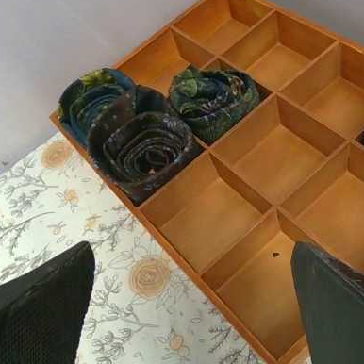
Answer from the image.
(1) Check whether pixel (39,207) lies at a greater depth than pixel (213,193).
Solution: yes
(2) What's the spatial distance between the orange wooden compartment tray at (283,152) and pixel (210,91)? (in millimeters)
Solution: roughly 92 millimetres
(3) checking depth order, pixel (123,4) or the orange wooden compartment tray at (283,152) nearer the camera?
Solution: the orange wooden compartment tray at (283,152)
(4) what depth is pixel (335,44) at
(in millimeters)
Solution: roughly 391 millimetres
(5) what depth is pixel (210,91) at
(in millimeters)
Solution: roughly 378 millimetres
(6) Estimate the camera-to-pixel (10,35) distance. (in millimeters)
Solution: roughly 416 millimetres
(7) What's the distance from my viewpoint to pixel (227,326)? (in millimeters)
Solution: roughly 329 millimetres
